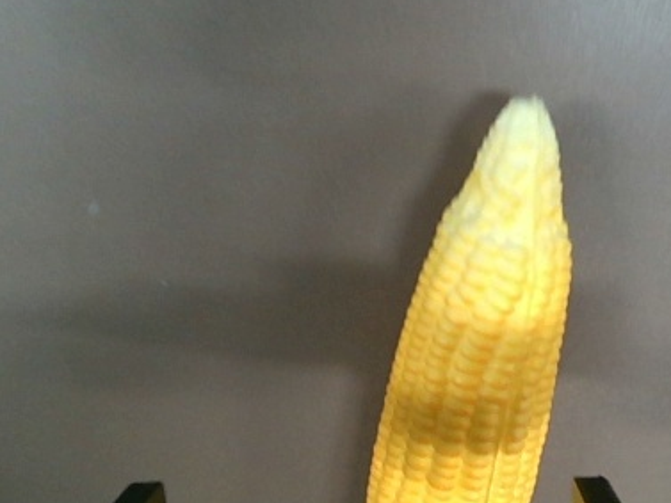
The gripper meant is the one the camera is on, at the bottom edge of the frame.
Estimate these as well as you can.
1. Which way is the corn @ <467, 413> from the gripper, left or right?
right
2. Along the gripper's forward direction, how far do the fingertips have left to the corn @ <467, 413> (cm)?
1.4
